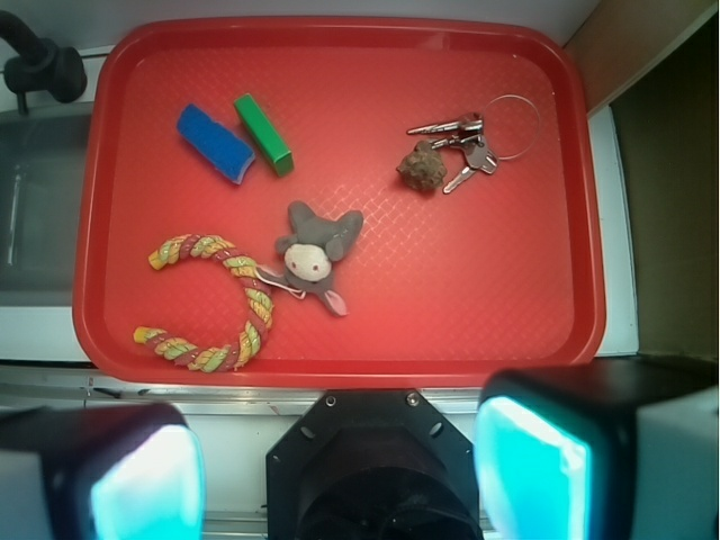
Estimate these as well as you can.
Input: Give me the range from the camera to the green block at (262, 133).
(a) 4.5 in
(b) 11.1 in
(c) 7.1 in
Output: b
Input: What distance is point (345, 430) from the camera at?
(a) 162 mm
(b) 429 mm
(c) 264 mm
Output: c
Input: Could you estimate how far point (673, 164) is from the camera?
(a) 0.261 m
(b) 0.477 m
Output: a
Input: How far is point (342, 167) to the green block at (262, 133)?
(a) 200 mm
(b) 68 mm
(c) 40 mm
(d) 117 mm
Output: b
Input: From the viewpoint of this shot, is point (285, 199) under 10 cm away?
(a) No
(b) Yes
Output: a
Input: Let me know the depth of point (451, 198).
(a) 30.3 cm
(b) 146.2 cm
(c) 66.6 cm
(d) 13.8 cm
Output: a
